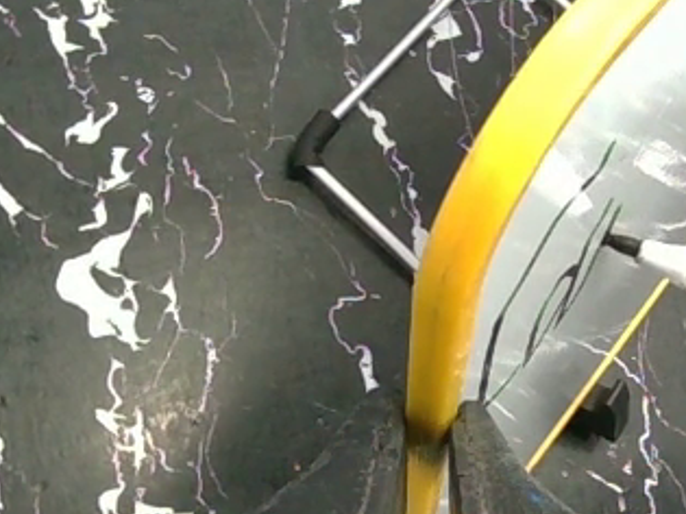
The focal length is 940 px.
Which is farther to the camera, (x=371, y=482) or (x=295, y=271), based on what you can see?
(x=295, y=271)

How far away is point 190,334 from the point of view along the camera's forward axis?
349mm

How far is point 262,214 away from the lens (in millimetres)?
369

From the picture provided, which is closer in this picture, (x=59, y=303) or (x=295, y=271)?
(x=59, y=303)

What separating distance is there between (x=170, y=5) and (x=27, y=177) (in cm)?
9.1

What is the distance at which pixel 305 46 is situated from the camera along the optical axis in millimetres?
396

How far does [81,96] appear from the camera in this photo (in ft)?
1.197

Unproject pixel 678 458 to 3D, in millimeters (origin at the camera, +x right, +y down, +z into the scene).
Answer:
(143, 86, 385)

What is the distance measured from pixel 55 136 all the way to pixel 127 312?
71 mm

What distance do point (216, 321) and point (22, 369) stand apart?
68mm

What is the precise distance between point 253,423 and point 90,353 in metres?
0.062

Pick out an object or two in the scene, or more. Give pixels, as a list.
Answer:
- black wire stand (312, 142)

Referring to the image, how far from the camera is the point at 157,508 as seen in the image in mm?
329

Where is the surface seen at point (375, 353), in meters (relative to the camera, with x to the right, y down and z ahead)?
(0.013, 0.038, 0.365)

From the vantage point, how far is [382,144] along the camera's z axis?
0.392 metres

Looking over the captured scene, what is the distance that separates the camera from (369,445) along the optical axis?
115 millimetres

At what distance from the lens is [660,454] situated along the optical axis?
384mm

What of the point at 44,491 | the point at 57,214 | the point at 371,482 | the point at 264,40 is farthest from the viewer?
the point at 264,40
